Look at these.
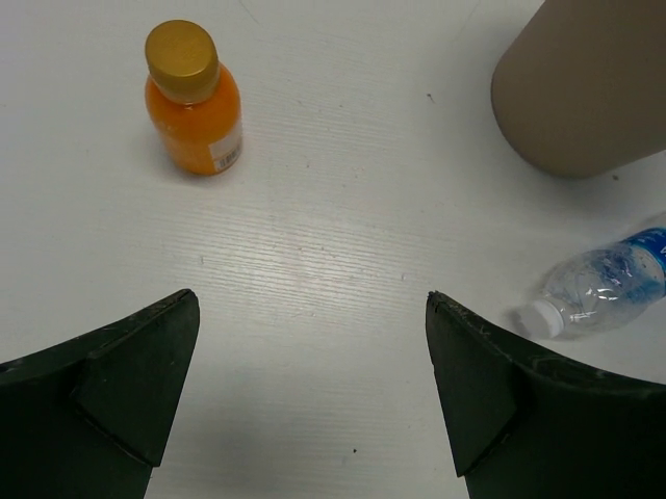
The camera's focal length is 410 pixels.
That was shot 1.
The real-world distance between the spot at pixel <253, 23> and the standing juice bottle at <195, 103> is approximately 0.167 m.
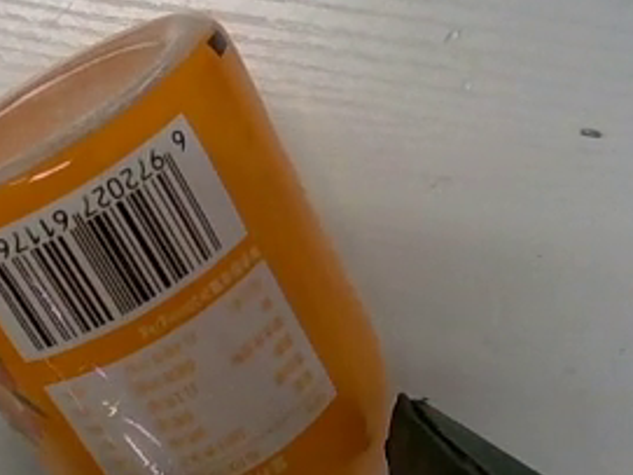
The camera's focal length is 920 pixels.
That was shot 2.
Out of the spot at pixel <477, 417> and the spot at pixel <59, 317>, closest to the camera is the spot at pixel <59, 317>.
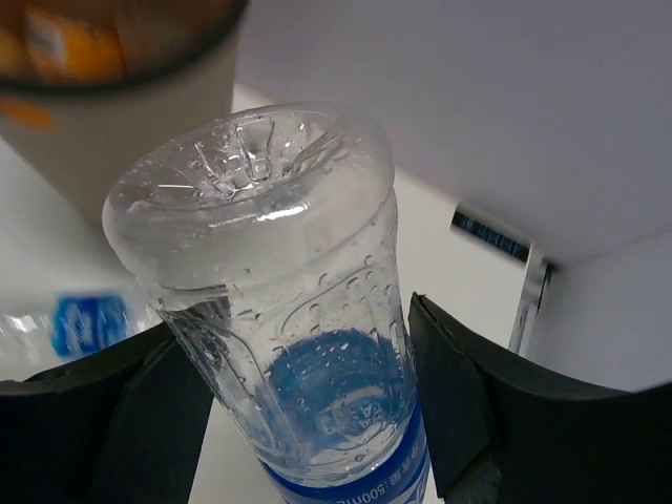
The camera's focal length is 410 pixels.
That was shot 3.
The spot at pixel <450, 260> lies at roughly 0.493 m from the camera.
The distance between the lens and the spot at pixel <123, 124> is 0.226 m.
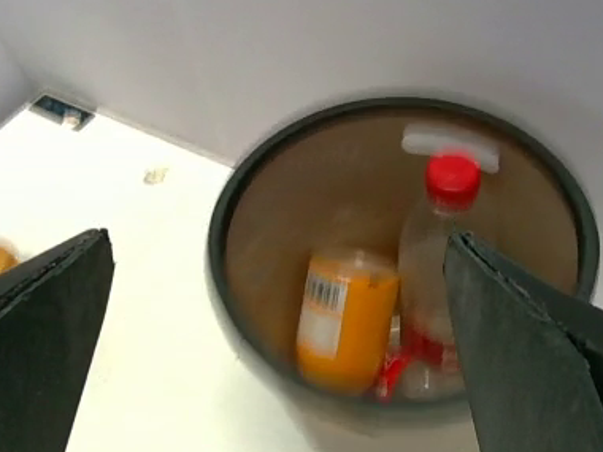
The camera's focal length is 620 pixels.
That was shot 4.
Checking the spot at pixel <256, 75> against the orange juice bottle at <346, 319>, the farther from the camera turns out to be the spot at pixel <256, 75>.
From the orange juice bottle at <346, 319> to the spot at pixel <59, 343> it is 0.297 m.
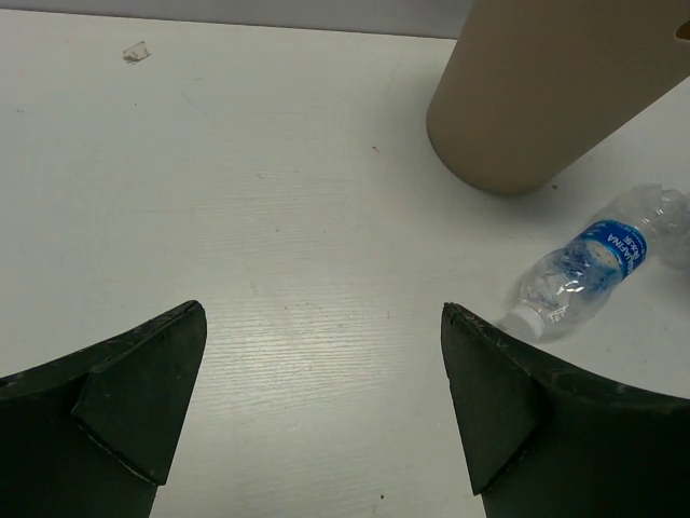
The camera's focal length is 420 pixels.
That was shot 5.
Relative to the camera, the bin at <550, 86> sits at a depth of 0.309 m.
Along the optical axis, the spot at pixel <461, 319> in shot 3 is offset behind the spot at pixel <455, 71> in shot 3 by 0.105 m.
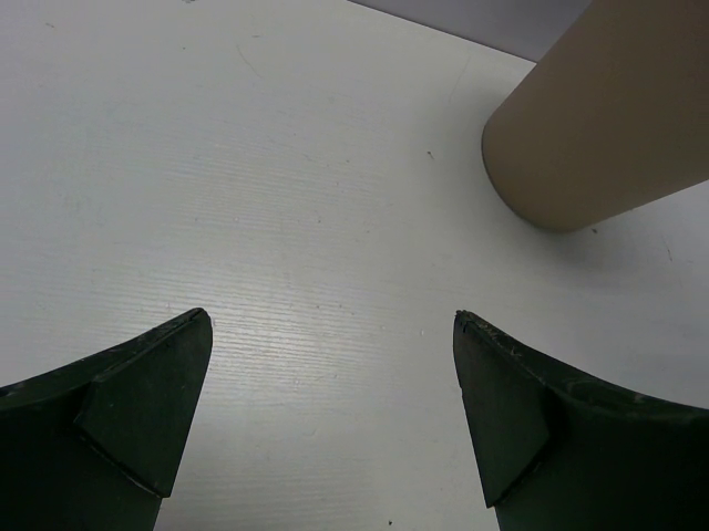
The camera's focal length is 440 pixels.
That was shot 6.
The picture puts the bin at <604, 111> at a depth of 0.316 m.
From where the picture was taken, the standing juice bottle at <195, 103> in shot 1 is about 0.252 m away.
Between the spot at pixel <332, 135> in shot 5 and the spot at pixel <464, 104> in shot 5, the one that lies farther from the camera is the spot at pixel <332, 135> in shot 5.
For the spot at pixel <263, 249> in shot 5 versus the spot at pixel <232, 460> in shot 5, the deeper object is the spot at pixel <263, 249> in shot 5.
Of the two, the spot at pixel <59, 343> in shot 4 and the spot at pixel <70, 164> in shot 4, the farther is the spot at pixel <70, 164> in shot 4.
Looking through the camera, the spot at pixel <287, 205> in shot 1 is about 0.344 m away.
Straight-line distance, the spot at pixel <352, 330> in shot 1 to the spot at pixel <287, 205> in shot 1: 0.116 m.
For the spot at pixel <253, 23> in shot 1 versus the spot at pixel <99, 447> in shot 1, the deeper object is the spot at pixel <253, 23> in shot 1.
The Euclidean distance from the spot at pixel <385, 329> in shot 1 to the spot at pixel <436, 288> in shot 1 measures 0.058 m.
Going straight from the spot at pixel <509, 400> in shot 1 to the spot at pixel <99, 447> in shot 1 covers 0.085 m.
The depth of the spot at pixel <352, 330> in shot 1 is 0.332 m.
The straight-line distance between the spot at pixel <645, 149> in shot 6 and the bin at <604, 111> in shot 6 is 0.041 m.
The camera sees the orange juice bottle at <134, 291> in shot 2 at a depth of 0.123 m.
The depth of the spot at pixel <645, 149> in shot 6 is 0.314 m.
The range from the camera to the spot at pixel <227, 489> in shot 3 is 0.364 m.
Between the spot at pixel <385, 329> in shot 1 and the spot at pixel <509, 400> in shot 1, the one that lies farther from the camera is the spot at pixel <385, 329> in shot 1.
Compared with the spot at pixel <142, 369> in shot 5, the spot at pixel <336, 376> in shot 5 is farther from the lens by 0.244 m.
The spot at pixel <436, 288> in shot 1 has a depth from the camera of 0.351 m.
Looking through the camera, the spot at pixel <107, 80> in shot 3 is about 0.198 m away.
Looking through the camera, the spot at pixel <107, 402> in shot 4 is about 0.559 m away.
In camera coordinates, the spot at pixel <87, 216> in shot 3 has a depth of 0.383 m.
